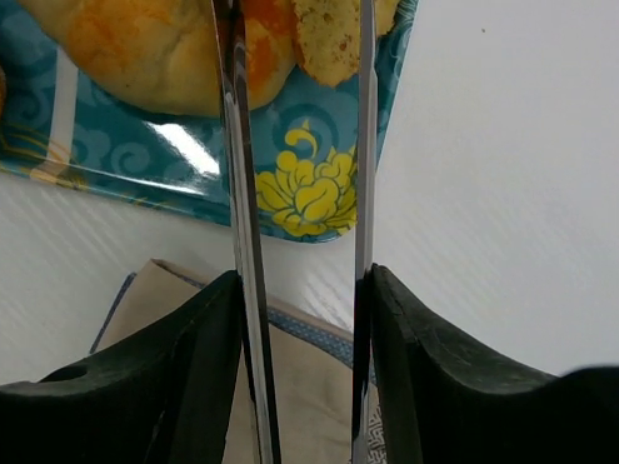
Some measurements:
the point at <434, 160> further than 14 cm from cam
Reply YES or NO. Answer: YES
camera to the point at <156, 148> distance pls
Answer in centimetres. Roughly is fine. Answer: 19 cm
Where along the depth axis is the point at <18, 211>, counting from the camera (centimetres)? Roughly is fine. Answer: 19 cm
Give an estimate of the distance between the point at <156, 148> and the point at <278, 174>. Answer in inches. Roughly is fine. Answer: 2 in
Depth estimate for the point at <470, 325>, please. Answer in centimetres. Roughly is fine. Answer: 22 cm
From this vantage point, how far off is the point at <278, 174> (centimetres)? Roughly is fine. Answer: 20 cm
